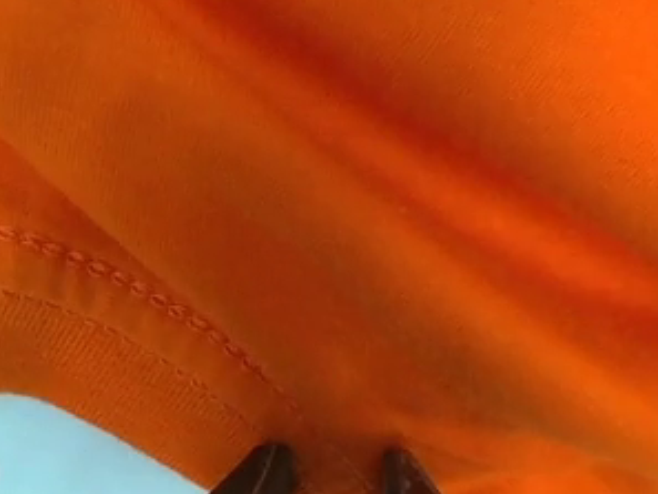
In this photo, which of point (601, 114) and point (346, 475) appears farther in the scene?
point (346, 475)

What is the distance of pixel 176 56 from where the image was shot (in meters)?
0.109

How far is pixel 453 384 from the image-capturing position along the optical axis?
0.450 feet

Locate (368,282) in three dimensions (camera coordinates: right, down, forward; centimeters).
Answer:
(0.6, 0.5, 12.7)

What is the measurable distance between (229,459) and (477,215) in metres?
0.055

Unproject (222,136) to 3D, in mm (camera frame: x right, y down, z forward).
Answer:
(-13, -14, 114)

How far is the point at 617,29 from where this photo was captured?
0.351ft

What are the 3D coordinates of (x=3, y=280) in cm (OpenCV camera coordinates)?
(-4.3, 0.5, 11.8)

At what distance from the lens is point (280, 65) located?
11.3 centimetres

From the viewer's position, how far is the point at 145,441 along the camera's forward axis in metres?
0.135

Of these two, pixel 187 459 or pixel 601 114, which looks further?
pixel 187 459

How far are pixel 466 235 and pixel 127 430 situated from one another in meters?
0.060

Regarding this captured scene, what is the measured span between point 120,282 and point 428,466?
59 millimetres

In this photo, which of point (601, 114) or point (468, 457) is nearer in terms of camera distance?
point (601, 114)

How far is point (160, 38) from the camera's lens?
10.8 centimetres

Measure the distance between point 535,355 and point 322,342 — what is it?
0.109ft

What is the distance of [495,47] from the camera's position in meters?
0.107

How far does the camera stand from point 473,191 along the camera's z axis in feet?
0.405

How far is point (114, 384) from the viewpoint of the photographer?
5.10 inches

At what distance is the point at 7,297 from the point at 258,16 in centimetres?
5.0

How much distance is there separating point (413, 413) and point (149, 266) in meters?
0.049
